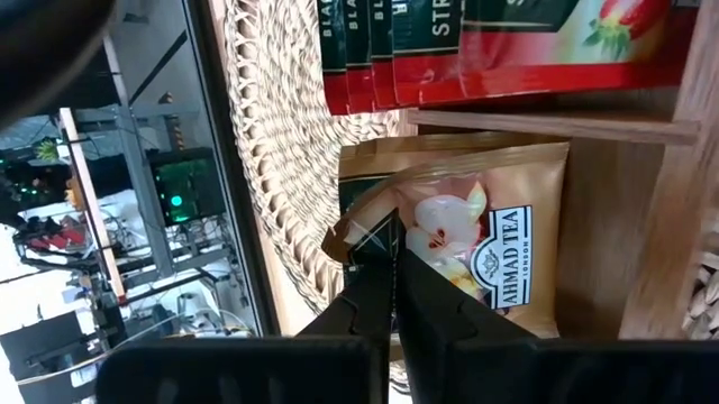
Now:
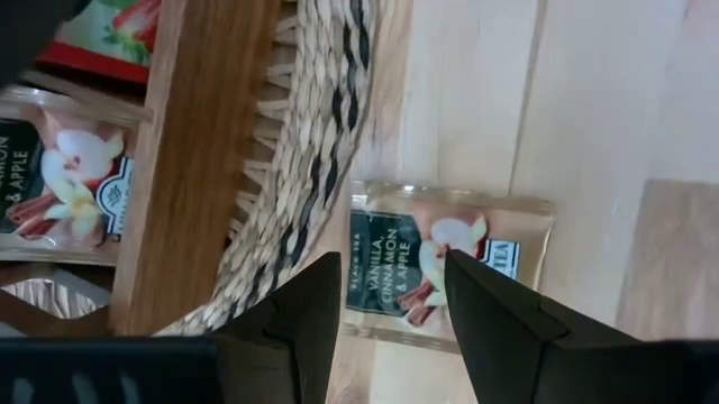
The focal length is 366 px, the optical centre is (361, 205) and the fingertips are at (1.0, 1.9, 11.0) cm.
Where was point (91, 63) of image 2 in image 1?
[565, 80]
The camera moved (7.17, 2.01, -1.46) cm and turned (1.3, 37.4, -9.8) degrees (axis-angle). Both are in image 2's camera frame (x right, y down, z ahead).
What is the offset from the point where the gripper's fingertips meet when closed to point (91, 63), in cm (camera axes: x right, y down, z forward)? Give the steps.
Match in image 1: (565, 80)
Lens distortion: small
Corrected for the turn = (565, 80) rotated by (-1.3, -37.4, 9.8) degrees = (323, 117)
Parallax in x = 323 − 91 = 232 px
Pixels from centre = 323 − 361 = -38 px
Depth = (focal length × move right − pixels from centre × move ahead) ÷ parallax = (366 × 7.17 − (-38) × (-1.46)) ÷ 232 = (2624.22 − 55.48) ÷ 232 = 2568.74 ÷ 232 = 11.1 cm
Right of the camera = (x − centre x) × depth ÷ focal length = (91 − 361) × 11.1 ÷ 366 = -8.2 cm
Down from the camera = (y − centre y) × depth ÷ focal length = (63 − 205) × 11.1 ÷ 366 = -4.3 cm
Offset = (right, down, depth) − fingertips = (-8.2, -4.3, 11.1) − (1.0, 1.9, 11.0) = (-9.2, -6.2, 0.1) cm
If I closed now, would that point be between the fingertips? no
